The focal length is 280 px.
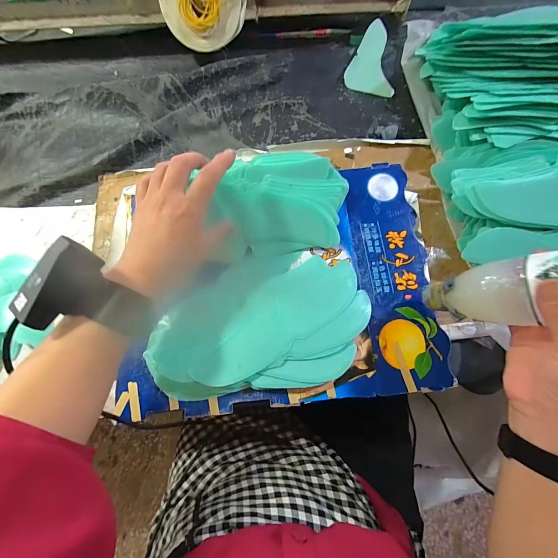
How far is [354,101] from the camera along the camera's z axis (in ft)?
1.460

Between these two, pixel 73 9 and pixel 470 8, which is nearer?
pixel 73 9

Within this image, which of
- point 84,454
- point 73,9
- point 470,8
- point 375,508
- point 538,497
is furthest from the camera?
point 470,8

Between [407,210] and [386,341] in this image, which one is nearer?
[386,341]

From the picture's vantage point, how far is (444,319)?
34.9 centimetres

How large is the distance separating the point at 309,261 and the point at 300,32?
41.9cm

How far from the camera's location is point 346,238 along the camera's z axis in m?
0.377

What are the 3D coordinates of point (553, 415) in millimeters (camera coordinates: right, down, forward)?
(219, 109, 220)

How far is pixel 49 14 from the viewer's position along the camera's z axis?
1.421 ft

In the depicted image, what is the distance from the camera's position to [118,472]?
2.960 ft

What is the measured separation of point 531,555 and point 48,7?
883 mm

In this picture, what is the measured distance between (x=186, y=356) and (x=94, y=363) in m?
0.103

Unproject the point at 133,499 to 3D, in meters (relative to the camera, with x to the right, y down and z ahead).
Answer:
(-0.459, 0.698, 0.872)

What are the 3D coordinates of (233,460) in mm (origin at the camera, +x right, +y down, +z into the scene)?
(-66, 264, 401)

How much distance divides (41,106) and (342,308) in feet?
1.860

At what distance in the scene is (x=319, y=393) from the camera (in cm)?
32.5

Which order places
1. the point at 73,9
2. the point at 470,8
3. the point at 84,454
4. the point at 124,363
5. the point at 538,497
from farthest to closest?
the point at 470,8 > the point at 73,9 > the point at 124,363 > the point at 538,497 > the point at 84,454

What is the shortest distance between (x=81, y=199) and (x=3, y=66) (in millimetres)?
300

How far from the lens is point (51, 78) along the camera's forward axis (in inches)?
17.99

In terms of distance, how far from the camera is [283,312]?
0.334m

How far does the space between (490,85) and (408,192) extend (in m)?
0.167

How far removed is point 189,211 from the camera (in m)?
0.274
